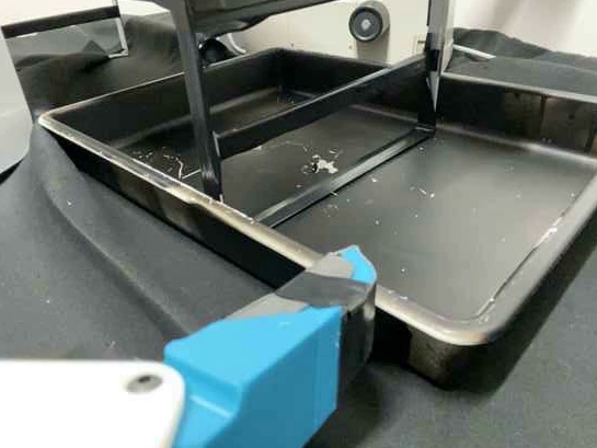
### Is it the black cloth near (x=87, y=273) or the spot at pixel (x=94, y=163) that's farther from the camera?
spot at pixel (x=94, y=163)

